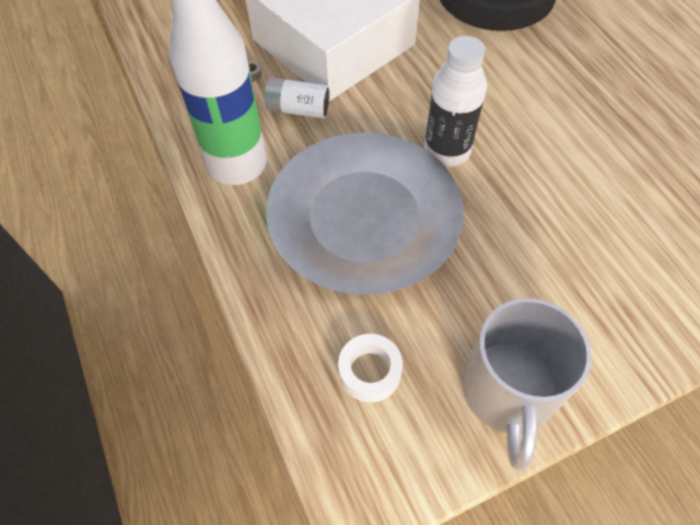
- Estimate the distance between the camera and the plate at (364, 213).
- 22.2 inches
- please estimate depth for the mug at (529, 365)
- 19.1 inches
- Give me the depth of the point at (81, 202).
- 63.9 inches
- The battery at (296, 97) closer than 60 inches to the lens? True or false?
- true
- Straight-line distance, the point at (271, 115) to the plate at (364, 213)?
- 6.3 inches
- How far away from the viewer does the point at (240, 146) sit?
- 21.4 inches
